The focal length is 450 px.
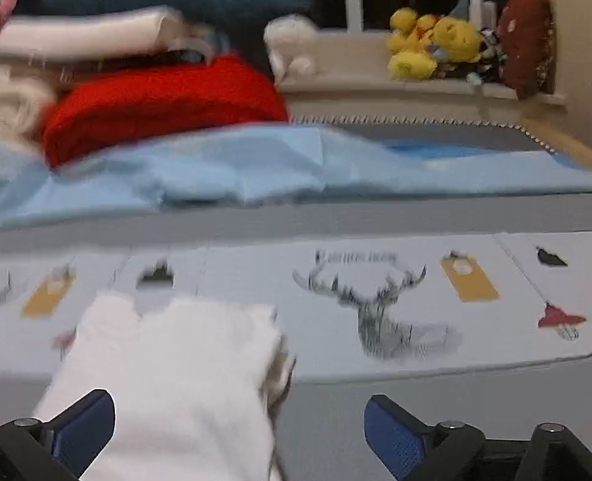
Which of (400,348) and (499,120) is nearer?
(400,348)

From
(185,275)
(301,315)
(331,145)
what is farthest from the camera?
(331,145)

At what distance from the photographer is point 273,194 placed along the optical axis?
87.1 centimetres

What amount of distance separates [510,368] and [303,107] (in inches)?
45.87

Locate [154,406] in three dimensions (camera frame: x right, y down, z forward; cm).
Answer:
(-11.5, 13.6, 34.2)

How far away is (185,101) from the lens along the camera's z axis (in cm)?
89.5

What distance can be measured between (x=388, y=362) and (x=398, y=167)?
0.55 m

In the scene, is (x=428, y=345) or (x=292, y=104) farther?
(x=292, y=104)

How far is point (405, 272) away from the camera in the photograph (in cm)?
63.1

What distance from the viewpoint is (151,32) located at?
92.4cm

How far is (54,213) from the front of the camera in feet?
2.89

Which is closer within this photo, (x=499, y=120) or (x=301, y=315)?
(x=301, y=315)

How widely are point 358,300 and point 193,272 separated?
24.7 cm

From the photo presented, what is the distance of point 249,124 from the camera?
0.94m

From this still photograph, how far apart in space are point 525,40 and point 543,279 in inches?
43.50

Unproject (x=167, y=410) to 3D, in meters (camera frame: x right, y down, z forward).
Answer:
(-0.103, 0.137, 0.337)

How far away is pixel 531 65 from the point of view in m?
1.31

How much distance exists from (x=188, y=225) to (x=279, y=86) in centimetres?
77.4

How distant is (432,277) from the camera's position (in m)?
0.61

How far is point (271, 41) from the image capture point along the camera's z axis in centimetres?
140.5

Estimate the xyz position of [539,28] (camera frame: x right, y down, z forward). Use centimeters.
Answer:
(83.2, -72.9, 124.6)

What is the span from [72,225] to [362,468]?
748 millimetres

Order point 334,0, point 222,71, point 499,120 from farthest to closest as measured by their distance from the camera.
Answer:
1. point 334,0
2. point 499,120
3. point 222,71
